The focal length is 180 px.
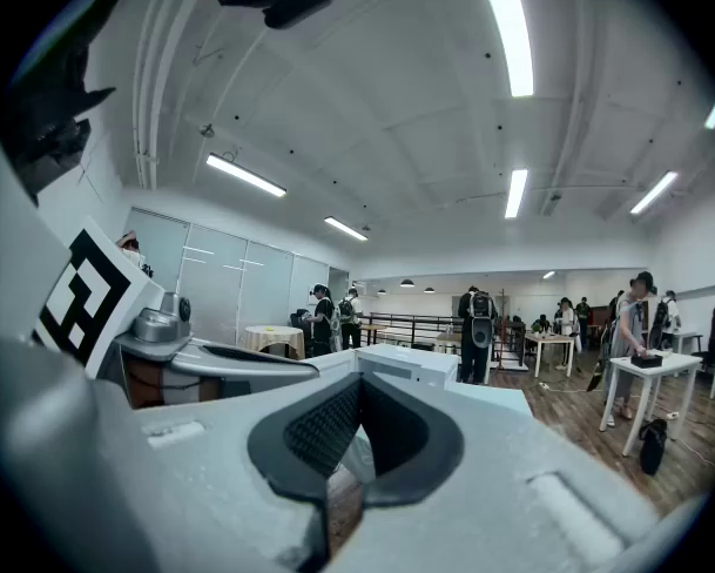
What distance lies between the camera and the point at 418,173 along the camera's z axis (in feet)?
9.30

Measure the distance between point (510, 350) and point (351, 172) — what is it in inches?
208.63

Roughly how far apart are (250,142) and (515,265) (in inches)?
220.64

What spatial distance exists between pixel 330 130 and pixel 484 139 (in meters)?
2.27

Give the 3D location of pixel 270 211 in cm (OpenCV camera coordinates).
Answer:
(-192.9, -164.3, 355.3)

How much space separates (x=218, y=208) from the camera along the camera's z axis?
2.73 m

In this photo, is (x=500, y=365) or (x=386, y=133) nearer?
(x=386, y=133)

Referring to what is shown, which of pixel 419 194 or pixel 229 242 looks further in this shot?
pixel 419 194

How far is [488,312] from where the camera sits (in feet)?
7.23

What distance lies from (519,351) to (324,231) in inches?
226.15

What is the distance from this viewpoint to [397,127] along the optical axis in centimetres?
197.6

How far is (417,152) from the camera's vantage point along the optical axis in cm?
236.5

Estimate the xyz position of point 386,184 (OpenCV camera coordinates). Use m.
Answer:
(0.586, -2.071, 3.290)

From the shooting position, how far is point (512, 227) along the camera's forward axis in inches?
121.92

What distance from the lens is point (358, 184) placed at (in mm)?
3370

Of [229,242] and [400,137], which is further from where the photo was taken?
[229,242]

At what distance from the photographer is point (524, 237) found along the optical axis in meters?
2.95

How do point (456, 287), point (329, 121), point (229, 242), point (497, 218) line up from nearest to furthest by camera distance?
point (329, 121), point (229, 242), point (497, 218), point (456, 287)

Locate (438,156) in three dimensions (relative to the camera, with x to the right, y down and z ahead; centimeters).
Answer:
(131.6, -213.9, 236.8)

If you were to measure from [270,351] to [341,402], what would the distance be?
3469 mm

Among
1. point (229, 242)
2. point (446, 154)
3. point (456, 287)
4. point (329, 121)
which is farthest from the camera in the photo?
point (456, 287)

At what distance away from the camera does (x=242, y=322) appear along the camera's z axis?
299.2cm

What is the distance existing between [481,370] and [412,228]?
3707mm
